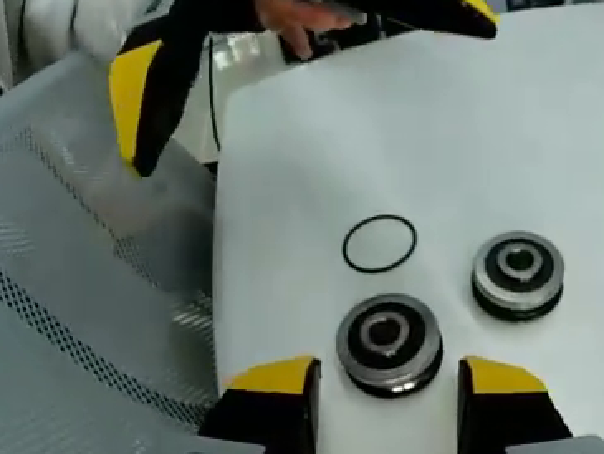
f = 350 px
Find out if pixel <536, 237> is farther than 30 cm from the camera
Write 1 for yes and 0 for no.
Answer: 0
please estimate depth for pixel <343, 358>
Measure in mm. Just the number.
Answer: 130
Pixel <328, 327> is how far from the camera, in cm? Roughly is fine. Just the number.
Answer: 16
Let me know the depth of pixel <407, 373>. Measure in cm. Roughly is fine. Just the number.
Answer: 12
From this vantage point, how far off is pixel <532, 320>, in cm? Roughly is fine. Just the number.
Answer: 12
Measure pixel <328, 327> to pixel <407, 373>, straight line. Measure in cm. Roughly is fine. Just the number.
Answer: 5
